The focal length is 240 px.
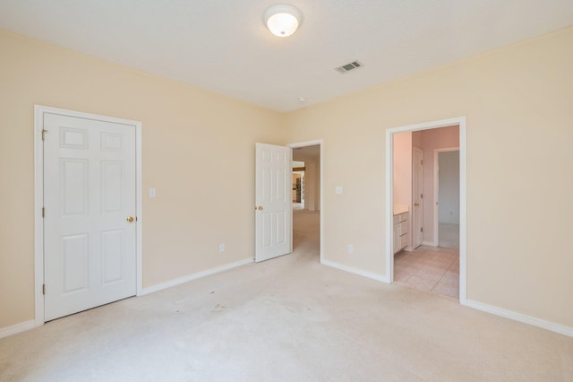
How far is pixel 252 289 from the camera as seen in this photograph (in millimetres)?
3078

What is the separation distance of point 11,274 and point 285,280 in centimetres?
279

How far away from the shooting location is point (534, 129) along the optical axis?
2283mm

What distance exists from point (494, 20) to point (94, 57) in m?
3.83

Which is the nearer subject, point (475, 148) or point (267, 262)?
point (475, 148)

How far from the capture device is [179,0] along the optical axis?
179cm

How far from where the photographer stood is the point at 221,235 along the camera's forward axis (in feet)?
12.3

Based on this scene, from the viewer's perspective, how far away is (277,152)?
14.4ft

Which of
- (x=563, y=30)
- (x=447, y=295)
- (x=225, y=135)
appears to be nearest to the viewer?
(x=563, y=30)

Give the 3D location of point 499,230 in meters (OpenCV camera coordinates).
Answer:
(2.18, 0.40, 2.48)

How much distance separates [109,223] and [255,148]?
2302 millimetres

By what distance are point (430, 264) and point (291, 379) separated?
326 cm

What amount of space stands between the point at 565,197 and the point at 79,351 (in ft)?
14.3

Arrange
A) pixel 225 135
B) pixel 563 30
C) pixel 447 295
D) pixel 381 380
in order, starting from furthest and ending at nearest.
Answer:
1. pixel 225 135
2. pixel 447 295
3. pixel 563 30
4. pixel 381 380

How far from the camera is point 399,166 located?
4.90m

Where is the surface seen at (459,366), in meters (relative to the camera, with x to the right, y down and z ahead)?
(1.27, 1.28, 1.76)

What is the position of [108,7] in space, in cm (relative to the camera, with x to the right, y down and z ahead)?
(-138, -142, 187)

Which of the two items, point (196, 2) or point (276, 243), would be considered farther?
point (276, 243)

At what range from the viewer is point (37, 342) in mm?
2055

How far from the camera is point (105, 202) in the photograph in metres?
2.67

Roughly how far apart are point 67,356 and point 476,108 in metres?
4.38

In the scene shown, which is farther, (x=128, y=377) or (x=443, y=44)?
(x=443, y=44)

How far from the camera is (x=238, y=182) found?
396 cm
